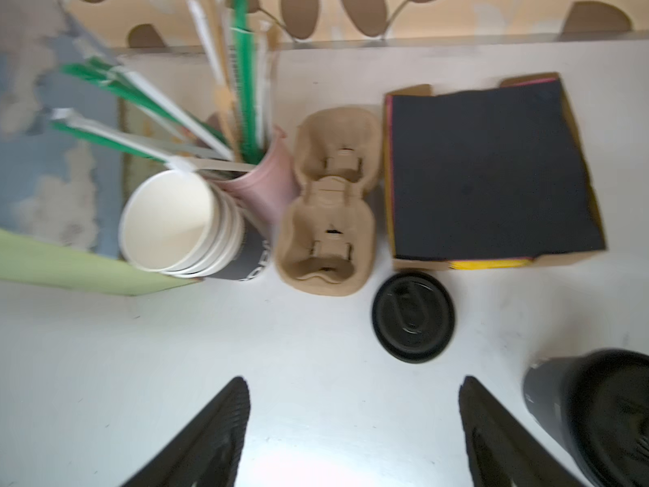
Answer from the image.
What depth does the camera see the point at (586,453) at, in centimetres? ~16 cm
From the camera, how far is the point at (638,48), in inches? ~14 in
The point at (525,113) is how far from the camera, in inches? ~12 in
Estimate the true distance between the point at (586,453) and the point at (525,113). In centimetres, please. ~31 cm
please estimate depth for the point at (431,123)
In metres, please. ~0.32 m
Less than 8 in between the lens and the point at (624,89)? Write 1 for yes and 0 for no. 0
